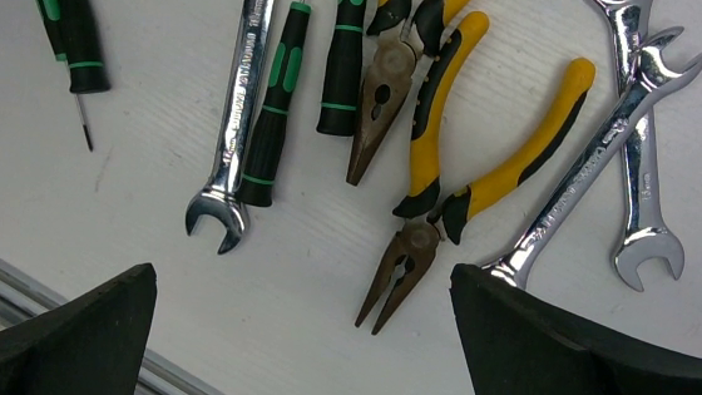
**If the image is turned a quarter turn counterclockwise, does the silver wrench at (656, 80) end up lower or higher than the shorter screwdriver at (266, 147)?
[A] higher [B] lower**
[A] higher

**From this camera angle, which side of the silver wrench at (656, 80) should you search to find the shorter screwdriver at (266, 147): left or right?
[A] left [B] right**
[A] left

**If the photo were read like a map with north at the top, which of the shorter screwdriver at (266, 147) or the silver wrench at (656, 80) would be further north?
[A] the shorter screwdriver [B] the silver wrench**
[B] the silver wrench

